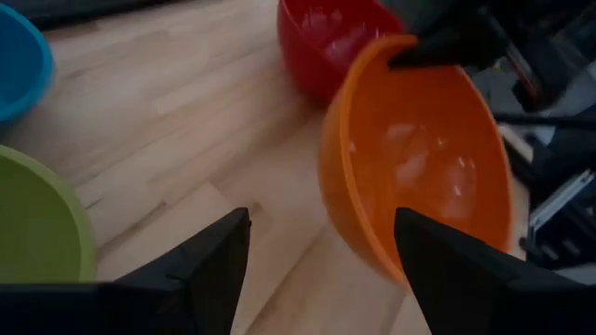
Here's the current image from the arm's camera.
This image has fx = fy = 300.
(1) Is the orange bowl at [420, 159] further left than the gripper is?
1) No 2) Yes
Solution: 1) No
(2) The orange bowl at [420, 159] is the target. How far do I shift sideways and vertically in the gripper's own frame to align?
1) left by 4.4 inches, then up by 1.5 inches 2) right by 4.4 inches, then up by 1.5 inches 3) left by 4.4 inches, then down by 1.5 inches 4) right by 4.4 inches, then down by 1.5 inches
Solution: 4) right by 4.4 inches, then down by 1.5 inches
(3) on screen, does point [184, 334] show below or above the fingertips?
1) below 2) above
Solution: 1) below
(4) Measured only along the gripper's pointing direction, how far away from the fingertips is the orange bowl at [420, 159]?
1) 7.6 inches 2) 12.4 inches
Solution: 1) 7.6 inches
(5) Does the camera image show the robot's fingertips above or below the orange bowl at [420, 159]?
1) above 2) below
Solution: 2) below
